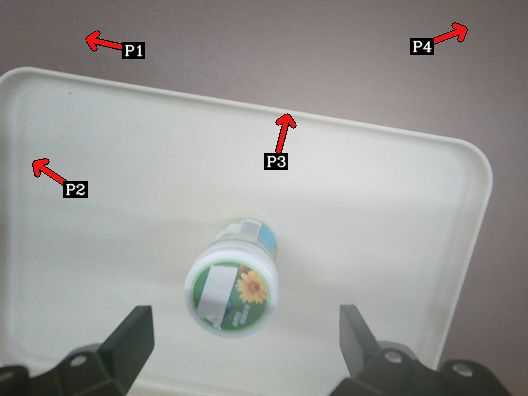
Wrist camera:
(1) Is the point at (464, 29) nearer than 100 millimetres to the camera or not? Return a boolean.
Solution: False
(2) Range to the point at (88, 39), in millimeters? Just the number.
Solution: 240
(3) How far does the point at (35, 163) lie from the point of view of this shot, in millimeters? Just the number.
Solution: 257
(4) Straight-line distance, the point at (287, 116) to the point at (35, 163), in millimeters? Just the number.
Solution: 208
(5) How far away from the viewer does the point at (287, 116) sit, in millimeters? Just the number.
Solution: 243
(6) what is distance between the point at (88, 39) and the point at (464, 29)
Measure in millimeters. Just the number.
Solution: 280
